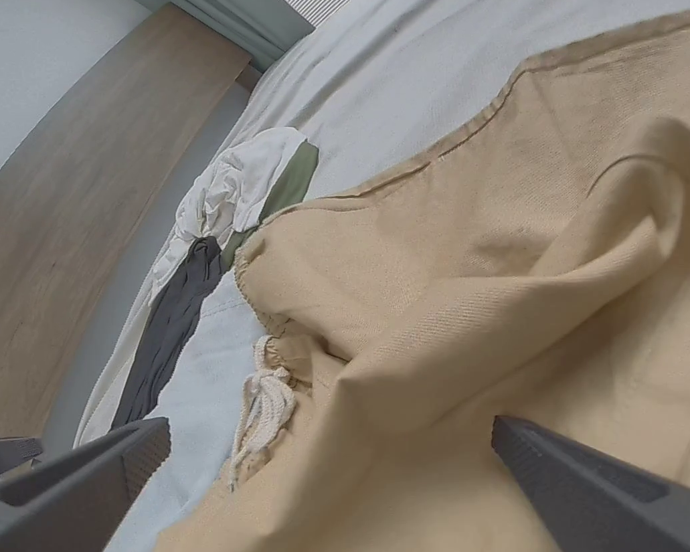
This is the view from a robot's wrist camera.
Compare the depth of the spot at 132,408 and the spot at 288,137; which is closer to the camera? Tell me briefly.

The nearer one is the spot at 132,408.

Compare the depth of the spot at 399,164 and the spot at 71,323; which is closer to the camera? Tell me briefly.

The nearer one is the spot at 399,164.

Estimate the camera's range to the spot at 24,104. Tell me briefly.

Its depth is about 677mm.

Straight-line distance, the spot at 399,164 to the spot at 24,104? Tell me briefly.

About 1108mm, straight-line.

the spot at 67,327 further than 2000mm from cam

Nope.

